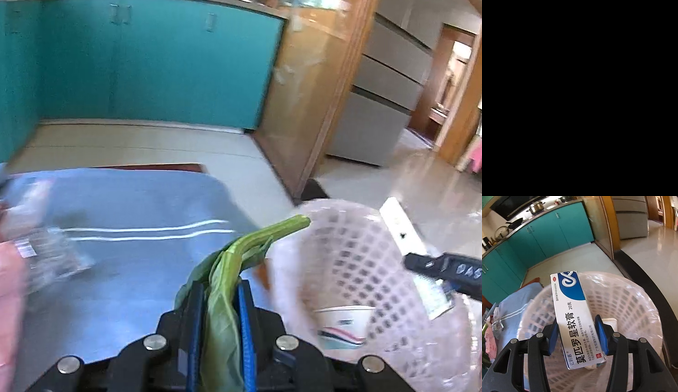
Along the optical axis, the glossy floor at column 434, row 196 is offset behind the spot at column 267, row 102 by 0.38 m.
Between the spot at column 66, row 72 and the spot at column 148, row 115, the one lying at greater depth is the spot at column 148, row 115.
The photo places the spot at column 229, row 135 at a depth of 1.68 m.
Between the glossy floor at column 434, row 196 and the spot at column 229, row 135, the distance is 1.77 m.
